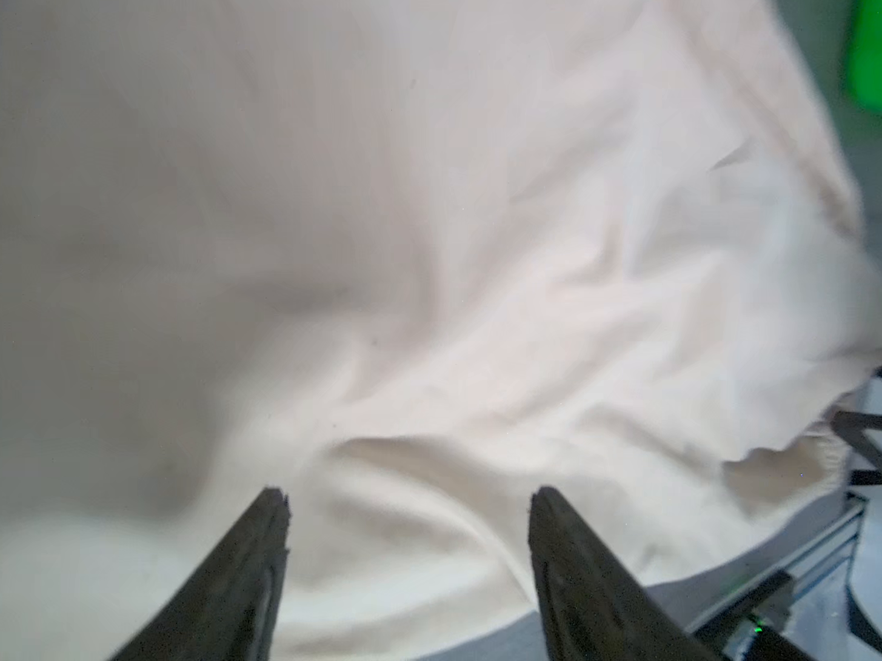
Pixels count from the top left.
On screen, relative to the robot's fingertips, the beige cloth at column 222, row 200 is higher.
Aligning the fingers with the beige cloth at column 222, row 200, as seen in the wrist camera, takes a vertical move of 2.1 inches up.
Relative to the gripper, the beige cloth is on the left.
